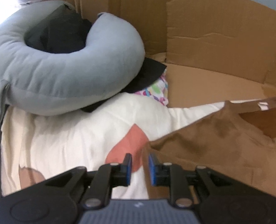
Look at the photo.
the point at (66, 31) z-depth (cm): 21.2
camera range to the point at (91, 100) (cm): 19.6
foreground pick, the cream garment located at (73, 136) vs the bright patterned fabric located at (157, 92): cream garment
